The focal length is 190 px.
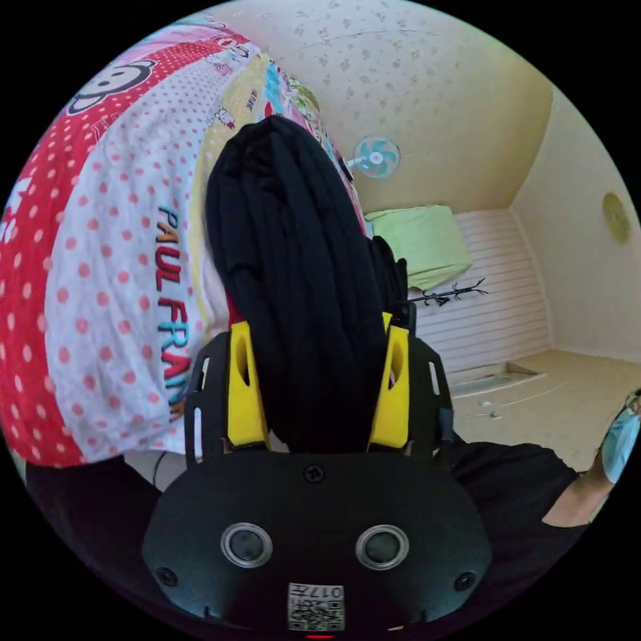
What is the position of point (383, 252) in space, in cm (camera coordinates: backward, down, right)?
(-60.2, -25.9, 20.4)

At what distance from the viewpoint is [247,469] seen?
4.5 centimetres

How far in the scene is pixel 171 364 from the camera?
115 millimetres

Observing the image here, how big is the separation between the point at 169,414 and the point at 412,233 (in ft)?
8.044

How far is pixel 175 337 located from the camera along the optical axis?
0.119 m

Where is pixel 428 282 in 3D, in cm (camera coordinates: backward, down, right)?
(-201.7, -53.0, 124.1)

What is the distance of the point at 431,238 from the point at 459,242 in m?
0.376

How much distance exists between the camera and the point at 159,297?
10.8cm

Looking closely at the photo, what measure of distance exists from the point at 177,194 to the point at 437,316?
2.642 metres

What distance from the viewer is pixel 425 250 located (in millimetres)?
1881

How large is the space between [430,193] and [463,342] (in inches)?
75.80

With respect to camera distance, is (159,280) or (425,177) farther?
(425,177)

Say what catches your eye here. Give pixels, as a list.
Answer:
- small wall fan [376,157]

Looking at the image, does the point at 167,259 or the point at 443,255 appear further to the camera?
the point at 443,255

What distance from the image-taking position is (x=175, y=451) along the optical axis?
0.115m

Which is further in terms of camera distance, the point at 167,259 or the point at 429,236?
the point at 429,236

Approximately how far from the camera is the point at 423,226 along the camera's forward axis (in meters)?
1.892

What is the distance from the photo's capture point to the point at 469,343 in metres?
2.055
